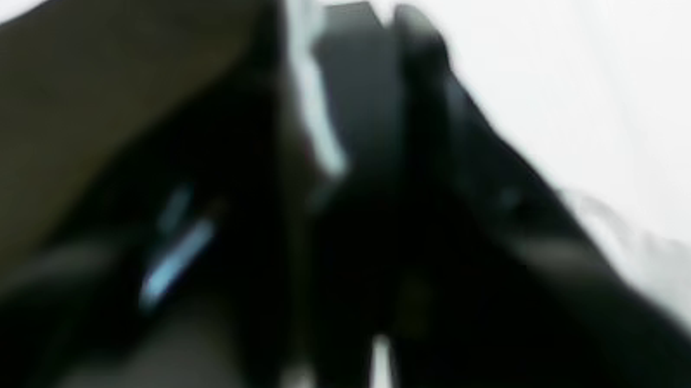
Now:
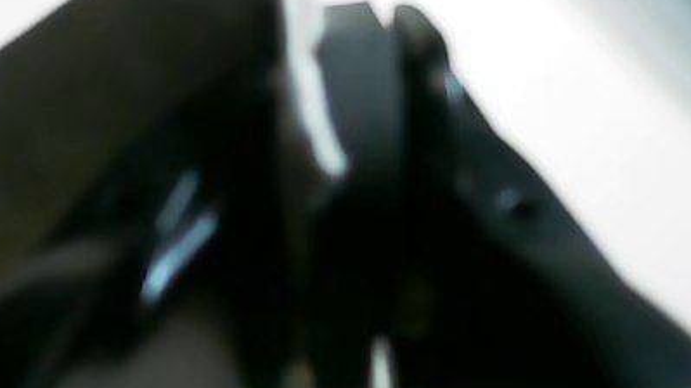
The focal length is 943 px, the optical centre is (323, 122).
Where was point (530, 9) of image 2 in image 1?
out of view
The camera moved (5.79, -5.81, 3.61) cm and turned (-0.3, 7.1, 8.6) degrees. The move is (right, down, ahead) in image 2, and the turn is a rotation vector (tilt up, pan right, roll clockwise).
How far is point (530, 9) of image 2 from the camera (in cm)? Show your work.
Match in image 1: out of view, so can't triangulate
Depth by eye ≈ 59.5 cm
